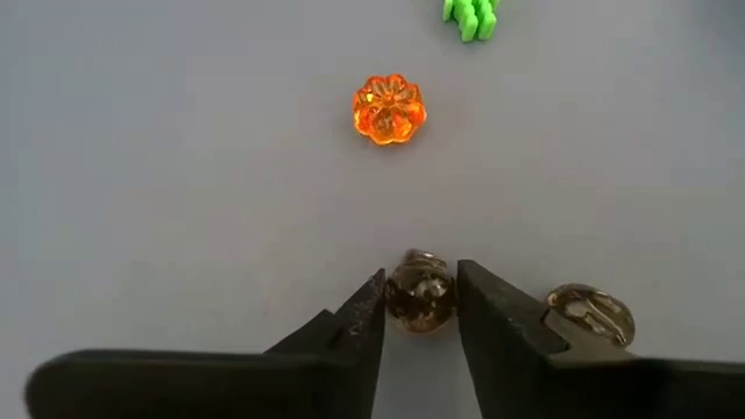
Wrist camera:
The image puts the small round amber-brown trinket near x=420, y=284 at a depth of 10 cm.
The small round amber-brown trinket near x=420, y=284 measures 2 cm across.
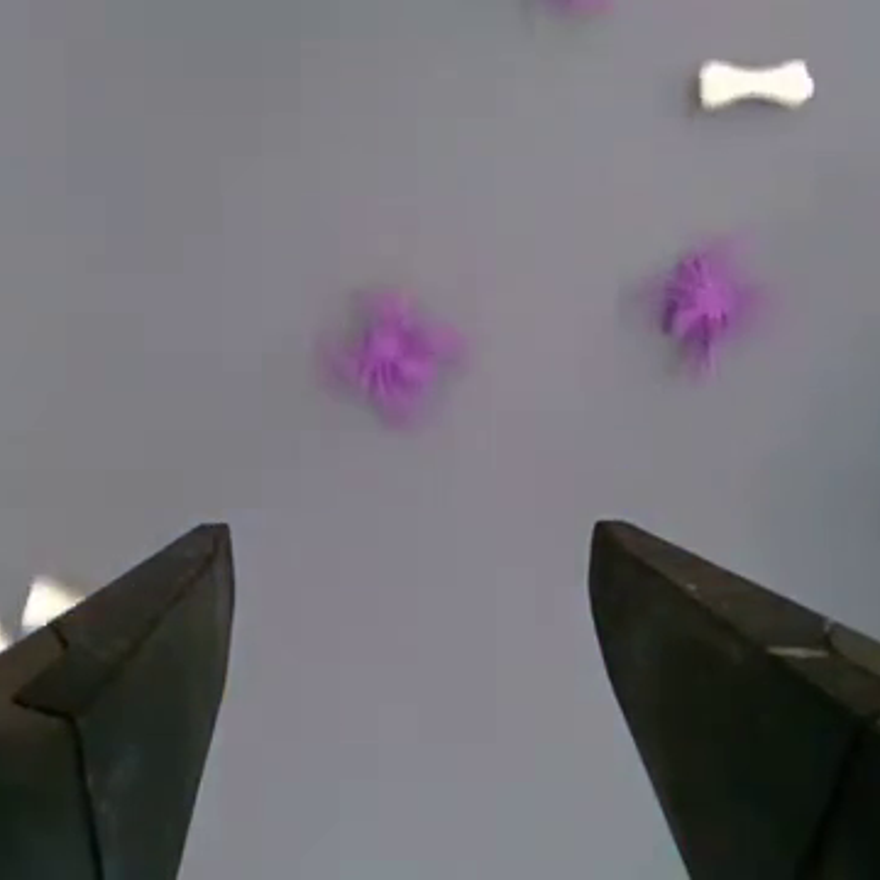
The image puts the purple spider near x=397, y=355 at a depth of 18 cm.
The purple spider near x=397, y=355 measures 2 cm across.
